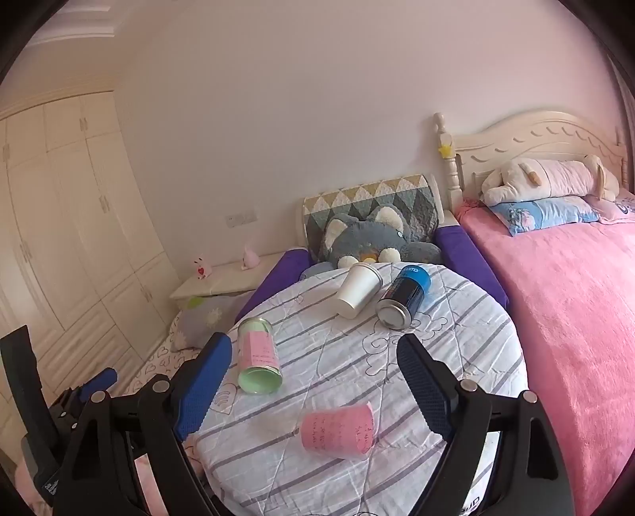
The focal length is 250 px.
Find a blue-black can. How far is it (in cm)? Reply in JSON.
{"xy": [402, 300], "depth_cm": 36.2}
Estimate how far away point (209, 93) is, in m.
1.170
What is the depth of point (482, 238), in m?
0.818
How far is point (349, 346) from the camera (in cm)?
39.0
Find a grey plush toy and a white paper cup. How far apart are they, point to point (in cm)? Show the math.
Grey plush toy: at (382, 237), depth ~ 102.1 cm
White paper cup: at (362, 282), depth ~ 45.4 cm
Offset in the image plane ~ 26.6 cm
Depth offset = 102.1 - 45.4 = 56.7 cm
Total distance = sqrt(offset in the image plane**2 + depth offset**2) = sqrt(26.6**2 + 56.7**2) = 62.6 cm
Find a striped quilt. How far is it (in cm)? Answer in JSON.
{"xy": [336, 361], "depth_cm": 37.0}
